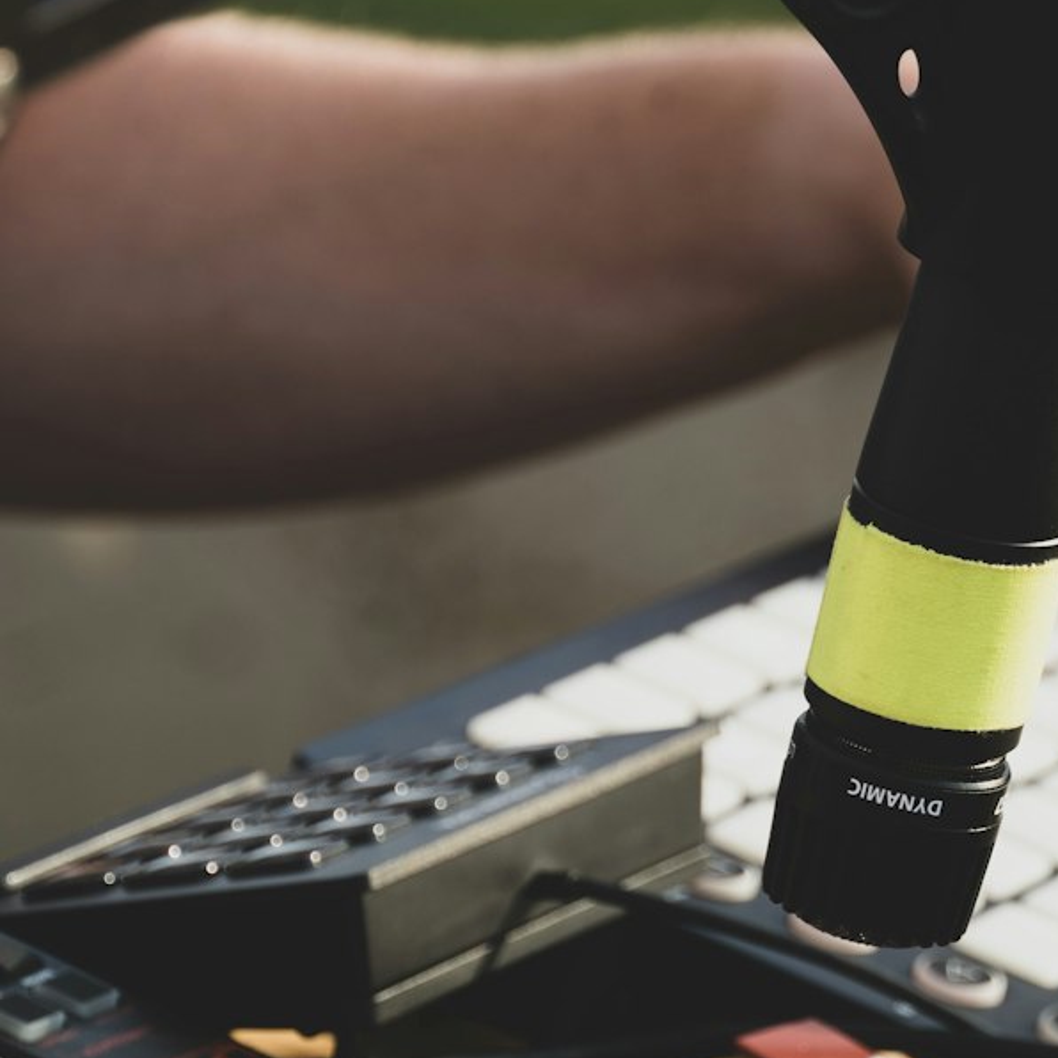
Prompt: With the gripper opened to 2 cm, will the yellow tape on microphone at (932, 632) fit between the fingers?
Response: No

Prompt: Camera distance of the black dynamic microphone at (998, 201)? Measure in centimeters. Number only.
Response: 77.3

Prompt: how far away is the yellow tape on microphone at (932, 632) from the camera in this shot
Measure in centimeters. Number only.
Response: 78.3

